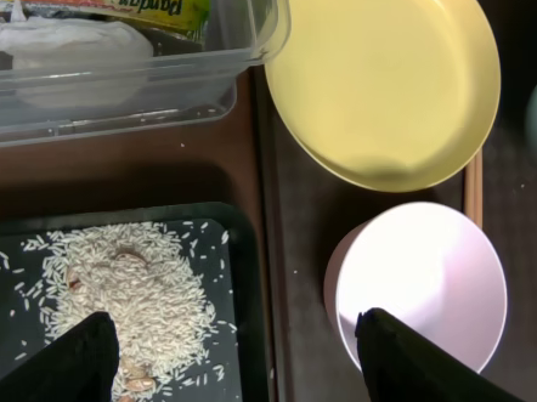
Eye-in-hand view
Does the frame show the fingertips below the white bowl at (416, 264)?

yes

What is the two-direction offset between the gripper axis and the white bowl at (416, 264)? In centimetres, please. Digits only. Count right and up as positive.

13.4, -10.2

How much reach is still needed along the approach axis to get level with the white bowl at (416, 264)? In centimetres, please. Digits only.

16.5

